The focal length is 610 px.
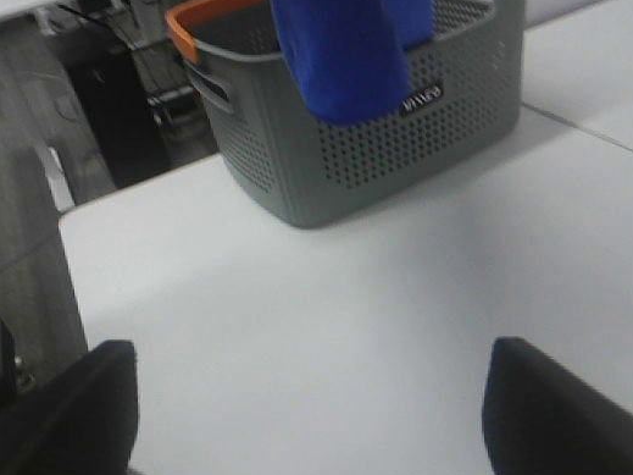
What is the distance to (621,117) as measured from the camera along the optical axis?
69.7 centimetres

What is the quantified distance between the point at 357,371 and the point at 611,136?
0.409m

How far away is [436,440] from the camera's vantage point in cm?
42.0

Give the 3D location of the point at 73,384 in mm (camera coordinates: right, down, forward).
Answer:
(-38, 23, 96)

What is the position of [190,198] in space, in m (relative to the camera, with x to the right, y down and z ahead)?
(-0.151, -0.047, 0.729)

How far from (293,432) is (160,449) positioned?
0.327 ft

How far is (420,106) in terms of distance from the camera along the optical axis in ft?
1.957

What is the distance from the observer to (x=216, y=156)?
797mm

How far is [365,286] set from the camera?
55.2cm

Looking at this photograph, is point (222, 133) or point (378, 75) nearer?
point (378, 75)

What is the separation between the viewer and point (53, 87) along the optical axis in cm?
310.4

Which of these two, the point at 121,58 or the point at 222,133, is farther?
the point at 121,58

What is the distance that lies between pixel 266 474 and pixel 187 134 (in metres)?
2.069

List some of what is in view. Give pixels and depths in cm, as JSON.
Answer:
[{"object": "basket", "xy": [409, 134], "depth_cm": 60.9}, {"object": "towel", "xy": [342, 26], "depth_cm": 33.8}]

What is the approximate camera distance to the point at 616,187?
1.964ft

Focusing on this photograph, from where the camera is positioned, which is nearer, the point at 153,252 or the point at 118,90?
the point at 153,252

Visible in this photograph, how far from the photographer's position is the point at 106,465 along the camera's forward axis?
4.12 inches

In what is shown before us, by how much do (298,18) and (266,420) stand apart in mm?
284
